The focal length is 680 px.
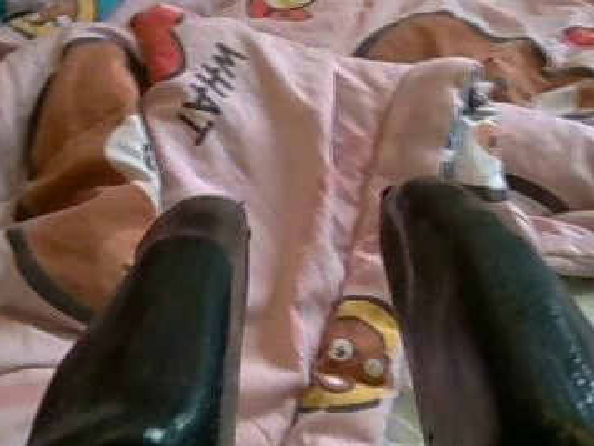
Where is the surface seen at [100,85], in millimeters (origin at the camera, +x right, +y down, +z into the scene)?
(-115, -80, 389)

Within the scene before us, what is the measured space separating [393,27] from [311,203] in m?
0.244

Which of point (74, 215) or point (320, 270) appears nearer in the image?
point (74, 215)

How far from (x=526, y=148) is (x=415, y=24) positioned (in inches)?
7.33

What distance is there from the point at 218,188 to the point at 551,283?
34.4 centimetres

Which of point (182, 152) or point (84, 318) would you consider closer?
point (84, 318)

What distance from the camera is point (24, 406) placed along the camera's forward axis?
0.966 ft

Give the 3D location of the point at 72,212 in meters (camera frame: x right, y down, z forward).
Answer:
(-0.116, -0.006, 0.341)

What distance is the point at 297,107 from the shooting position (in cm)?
42.8

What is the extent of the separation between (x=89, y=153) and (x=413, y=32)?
1.081ft

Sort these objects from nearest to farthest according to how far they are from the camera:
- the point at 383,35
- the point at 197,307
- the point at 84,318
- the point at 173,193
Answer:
1. the point at 197,307
2. the point at 84,318
3. the point at 173,193
4. the point at 383,35

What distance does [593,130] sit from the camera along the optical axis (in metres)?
0.472

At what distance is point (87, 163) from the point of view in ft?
1.176

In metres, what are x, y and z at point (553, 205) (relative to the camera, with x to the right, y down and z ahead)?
(0.176, -0.012, 0.456)

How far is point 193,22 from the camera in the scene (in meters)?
0.437

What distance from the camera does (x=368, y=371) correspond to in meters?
0.370

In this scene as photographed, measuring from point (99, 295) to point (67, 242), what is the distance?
3.1 cm

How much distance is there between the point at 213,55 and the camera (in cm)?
43.0

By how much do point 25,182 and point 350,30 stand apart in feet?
1.036

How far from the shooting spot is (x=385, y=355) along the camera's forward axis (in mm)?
375

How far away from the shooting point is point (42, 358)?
1.029 feet

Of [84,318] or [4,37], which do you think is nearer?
[84,318]

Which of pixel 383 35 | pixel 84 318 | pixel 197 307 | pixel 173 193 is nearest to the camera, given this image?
pixel 197 307
